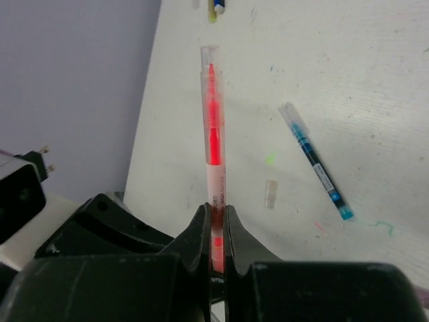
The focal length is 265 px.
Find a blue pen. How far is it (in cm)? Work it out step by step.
Location: (316, 161)
Edges: (284, 104), (351, 217)
Apparent span = sqrt((351 - 284)**2 + (217 - 104)**2) = 131 px
Actual span ~ 14.4 cm
Depth = focal length * actual span / apparent span = 265 * 14.4 / 131 = 29.1 cm
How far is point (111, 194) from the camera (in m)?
0.67
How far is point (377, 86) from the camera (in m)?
0.23
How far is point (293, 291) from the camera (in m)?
0.03
